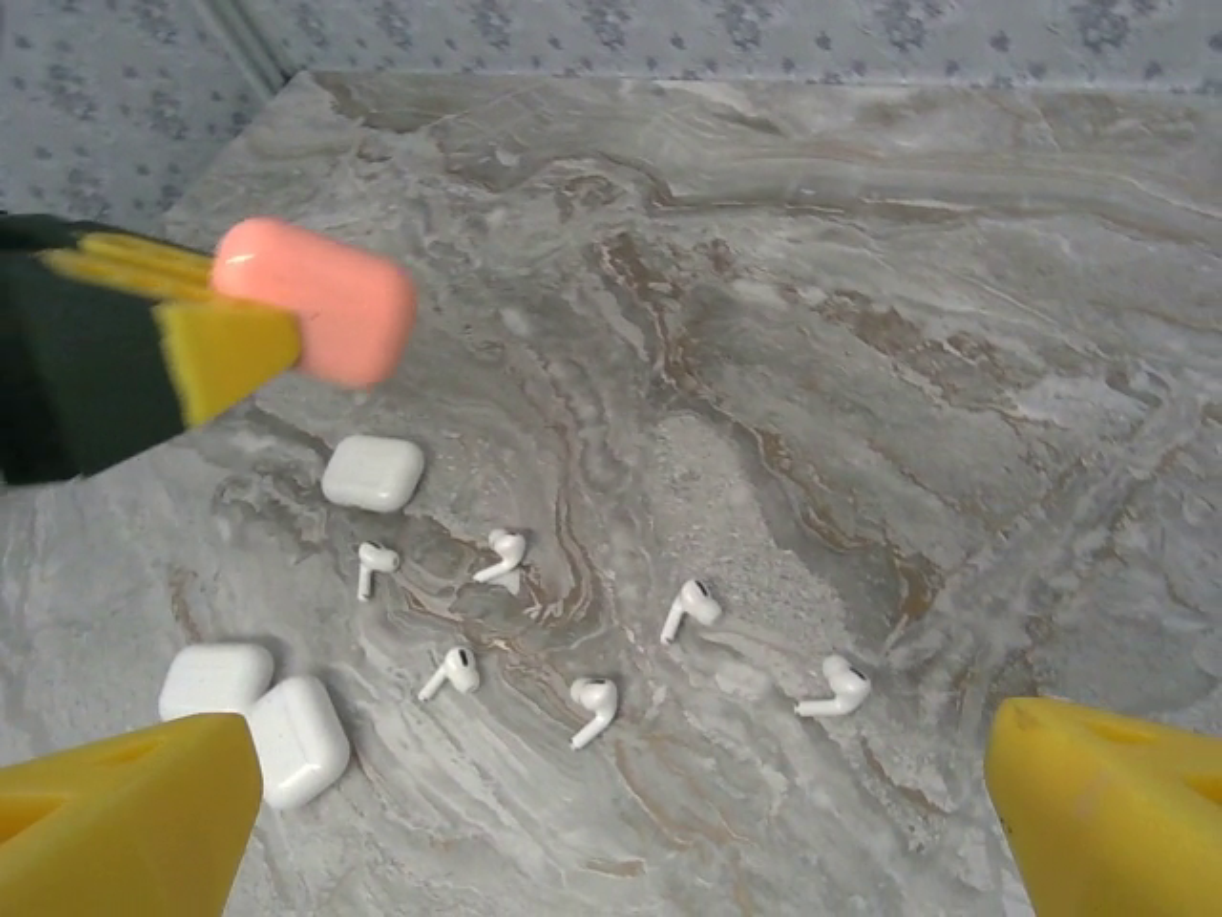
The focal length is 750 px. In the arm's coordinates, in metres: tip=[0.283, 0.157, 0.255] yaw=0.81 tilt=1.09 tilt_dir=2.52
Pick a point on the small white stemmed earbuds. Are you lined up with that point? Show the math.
Small white stemmed earbuds: pixel (594, 707)
Spot straight below the gripper: (783, 899)
Gap right in the picture ≈ -0.072 m
Gap up in the picture ≈ 0.074 m
Picture right, in the arm's axes = (cos(yaw), sin(yaw)) = (cos(0.81), sin(0.81)) = (0.689, 0.724)
Picture up, in the arm's axes = (-sin(yaw), cos(yaw)) = (-0.724, 0.689)
Move = gap right × picture right + gap up × picture up = -0.072 × (0.689, 0.724) + 0.074 × (-0.724, 0.689) = (-0.103, -0.001) m
New position = tip + move = (0.283, 0.157) + (-0.103, -0.001) = (0.180, 0.156) m
Distance to move = √((-0.103)² + (-0.001)²) = 0.103 m
Lined up (within 0.02 m)? 0.103 ≥ 0.02, so no
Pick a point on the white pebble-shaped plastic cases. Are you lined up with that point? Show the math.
White pebble-shaped plastic cases: pixel (373, 472)
Spot straight below the gripper: (783, 899)
Gap right in the picture ≈ -0.203 m
Gap up in the picture ≈ 0.214 m
Picture right, in the arm's axes = (cos(yaw), sin(yaw)) = (cos(0.81), sin(0.81)) = (0.689, 0.724)
Picture up, in the arm's axes = (-sin(yaw), cos(yaw)) = (-0.724, 0.689)
Move = gap right × picture right + gap up × picture up = -0.203 × (0.689, 0.724) + 0.214 × (-0.724, 0.689) = (-0.295, 0.000) m
New position = tip + move = (0.283, 0.157) + (-0.295, 0.000) = (-0.012, 0.157) m
Distance to move = √((-0.295)² + 0.000²) = 0.295 m
Lined up (within 0.02 m)? 0.295 ≥ 0.02, so no
